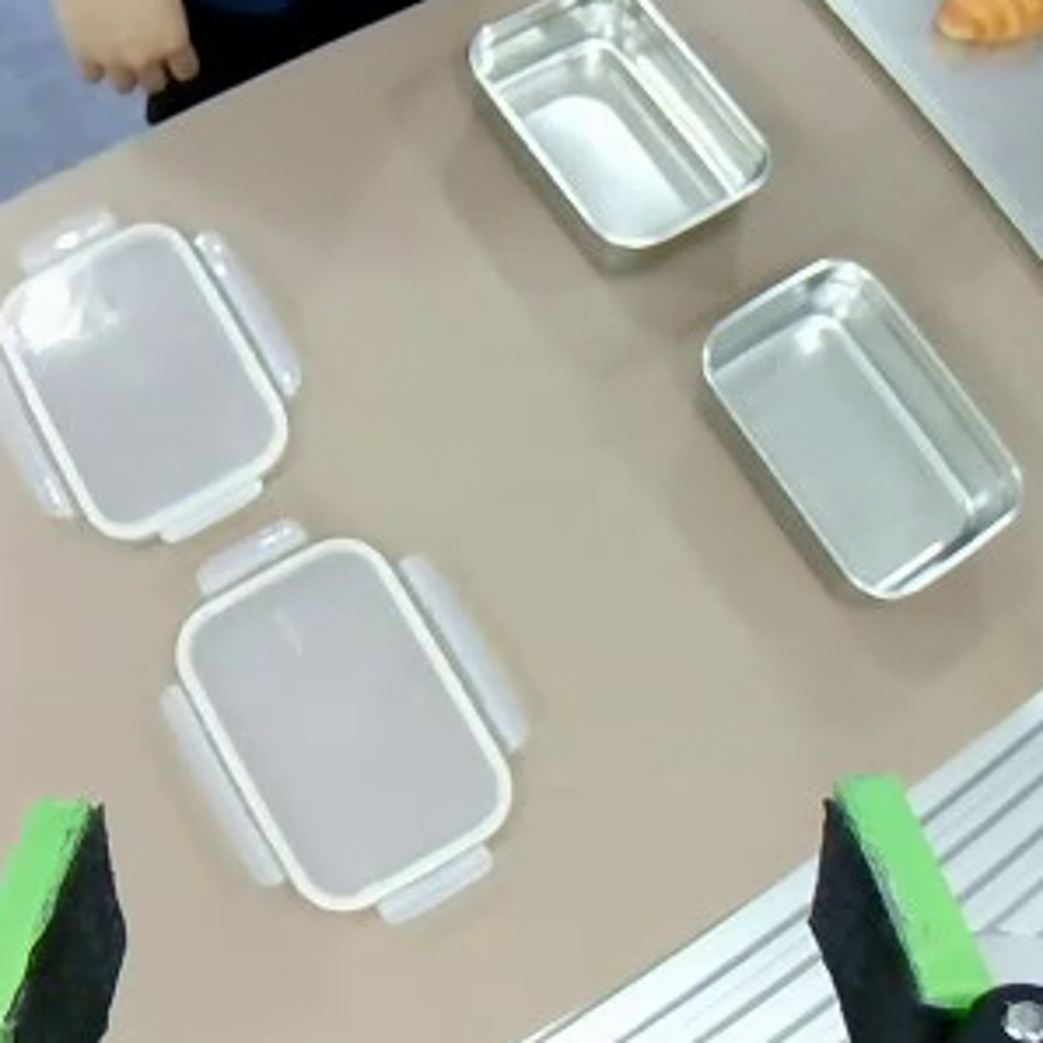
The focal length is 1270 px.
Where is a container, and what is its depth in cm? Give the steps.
Location: (635, 145)
Edge pixels: (530, 7), (698, 226)
Size in pixels = sqrt((698 - 530)**2 + (226 - 7)**2) = 276 px
Actual size ~ 18.0 cm
Depth = focal length * actual size / size in pixels = 1270 * 18.0 / 276 = 82.8 cm
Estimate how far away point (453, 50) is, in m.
0.827
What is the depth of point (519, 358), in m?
0.753
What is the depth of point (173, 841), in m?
0.655
